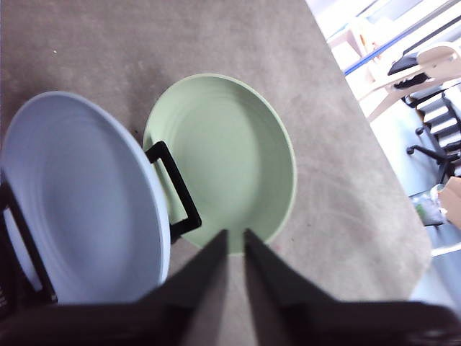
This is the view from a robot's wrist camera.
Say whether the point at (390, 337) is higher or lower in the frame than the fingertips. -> Lower.
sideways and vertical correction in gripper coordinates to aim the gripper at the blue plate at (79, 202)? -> Left 14.1 centimeters; down 5.7 centimeters.
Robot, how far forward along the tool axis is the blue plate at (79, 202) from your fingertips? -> 15.4 centimeters.
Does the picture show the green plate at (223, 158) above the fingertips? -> Yes.
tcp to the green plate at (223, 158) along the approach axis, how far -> 23.6 centimeters.
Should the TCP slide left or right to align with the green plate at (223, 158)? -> Left.
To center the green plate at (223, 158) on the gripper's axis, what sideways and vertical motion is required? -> Left 1.4 centimeters; down 4.1 centimeters.
